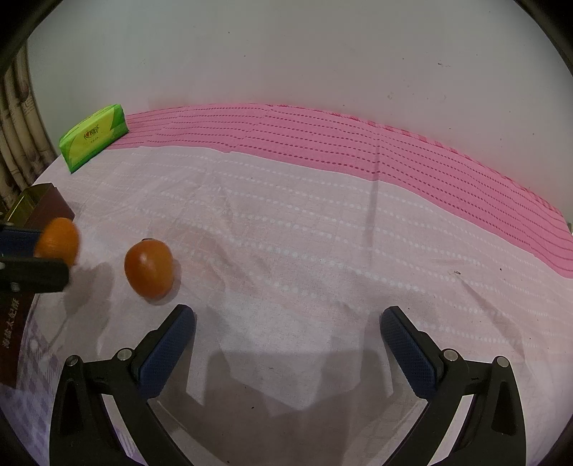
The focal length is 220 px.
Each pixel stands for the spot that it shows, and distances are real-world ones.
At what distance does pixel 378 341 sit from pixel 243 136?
0.237 meters

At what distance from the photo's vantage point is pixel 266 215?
0.156 metres

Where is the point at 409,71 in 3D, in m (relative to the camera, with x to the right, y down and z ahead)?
(0.160, -0.224, 0.190)

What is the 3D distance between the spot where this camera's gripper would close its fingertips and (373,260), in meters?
0.059

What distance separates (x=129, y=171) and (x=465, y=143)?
1.497ft

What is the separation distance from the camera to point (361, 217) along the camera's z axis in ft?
0.509

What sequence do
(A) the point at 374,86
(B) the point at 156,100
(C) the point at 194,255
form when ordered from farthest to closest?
(B) the point at 156,100 > (A) the point at 374,86 > (C) the point at 194,255

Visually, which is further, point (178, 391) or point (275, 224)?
point (275, 224)

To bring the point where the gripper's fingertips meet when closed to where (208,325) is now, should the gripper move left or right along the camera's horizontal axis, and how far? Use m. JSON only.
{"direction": "left", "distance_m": 0.044}

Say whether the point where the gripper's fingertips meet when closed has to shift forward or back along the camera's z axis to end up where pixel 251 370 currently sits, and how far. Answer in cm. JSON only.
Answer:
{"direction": "back", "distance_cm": 3.3}

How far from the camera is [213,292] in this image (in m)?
0.121

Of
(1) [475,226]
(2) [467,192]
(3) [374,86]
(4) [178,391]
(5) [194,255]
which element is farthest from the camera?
(3) [374,86]

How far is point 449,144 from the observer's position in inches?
9.41

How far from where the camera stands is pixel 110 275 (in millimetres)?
122

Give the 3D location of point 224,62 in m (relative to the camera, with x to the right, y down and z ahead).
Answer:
(-0.098, -0.282, 0.249)

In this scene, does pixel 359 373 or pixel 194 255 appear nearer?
pixel 359 373

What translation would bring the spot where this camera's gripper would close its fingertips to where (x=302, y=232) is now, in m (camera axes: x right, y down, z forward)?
(0.009, -0.044, 0.018)

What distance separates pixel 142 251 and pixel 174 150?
168 mm

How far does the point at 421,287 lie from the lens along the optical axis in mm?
121

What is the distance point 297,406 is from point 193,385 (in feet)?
0.173

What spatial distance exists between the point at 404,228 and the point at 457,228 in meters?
0.064

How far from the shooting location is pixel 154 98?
319mm

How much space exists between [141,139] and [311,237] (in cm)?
30.0

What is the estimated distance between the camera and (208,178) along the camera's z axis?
0.183 metres

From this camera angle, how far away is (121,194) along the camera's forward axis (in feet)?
0.576

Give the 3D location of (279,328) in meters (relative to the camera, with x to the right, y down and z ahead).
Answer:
(-0.004, 0.044, 0.109)

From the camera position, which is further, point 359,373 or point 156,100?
point 156,100
